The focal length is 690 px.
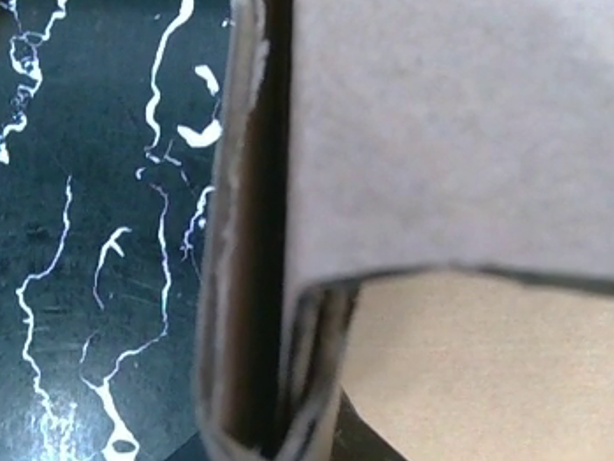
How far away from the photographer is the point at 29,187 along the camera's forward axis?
0.228m

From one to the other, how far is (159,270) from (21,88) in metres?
0.077

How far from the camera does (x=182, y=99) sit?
0.240 metres

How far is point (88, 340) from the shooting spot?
219 mm

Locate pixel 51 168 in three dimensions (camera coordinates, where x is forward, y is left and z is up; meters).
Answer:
(0.230, 0.085, 0.020)

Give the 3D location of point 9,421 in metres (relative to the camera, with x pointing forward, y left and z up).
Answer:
(0.211, 0.093, -0.060)

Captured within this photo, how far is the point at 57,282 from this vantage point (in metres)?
0.222

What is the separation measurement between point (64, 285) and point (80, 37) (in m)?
0.086

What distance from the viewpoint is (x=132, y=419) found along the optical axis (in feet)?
0.705

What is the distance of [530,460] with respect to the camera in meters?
0.193

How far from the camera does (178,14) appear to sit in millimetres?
247

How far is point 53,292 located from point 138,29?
0.096 m

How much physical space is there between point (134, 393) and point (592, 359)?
13.7cm

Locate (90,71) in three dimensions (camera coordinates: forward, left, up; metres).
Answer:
(0.239, 0.074, 0.054)

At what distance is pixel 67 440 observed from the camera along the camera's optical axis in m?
0.211

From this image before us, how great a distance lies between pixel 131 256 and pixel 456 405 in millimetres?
115

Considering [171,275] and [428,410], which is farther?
[171,275]

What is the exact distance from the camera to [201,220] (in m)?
0.232

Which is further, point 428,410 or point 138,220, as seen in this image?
point 138,220

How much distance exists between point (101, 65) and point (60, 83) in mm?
15
